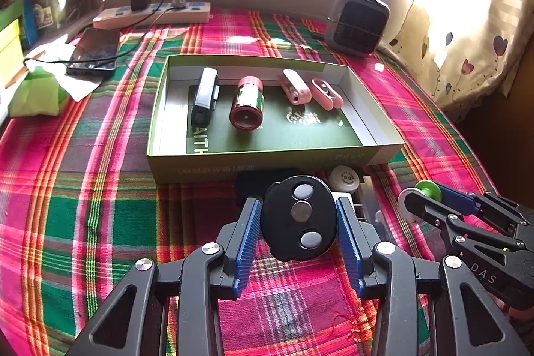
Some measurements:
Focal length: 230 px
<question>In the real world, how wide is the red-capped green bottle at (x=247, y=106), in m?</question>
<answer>Approximately 0.028 m.</answer>
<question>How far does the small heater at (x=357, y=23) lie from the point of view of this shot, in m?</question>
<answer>Approximately 0.399 m.</answer>
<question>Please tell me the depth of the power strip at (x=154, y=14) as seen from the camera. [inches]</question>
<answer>Approximately 12.9 in.</answer>
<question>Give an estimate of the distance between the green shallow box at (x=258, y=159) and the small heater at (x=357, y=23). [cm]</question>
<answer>Approximately 37.0 cm.</answer>
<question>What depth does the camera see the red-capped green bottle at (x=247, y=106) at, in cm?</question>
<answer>Approximately 20.0 cm.</answer>
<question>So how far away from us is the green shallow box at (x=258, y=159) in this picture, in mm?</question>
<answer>Approximately 170 mm.</answer>
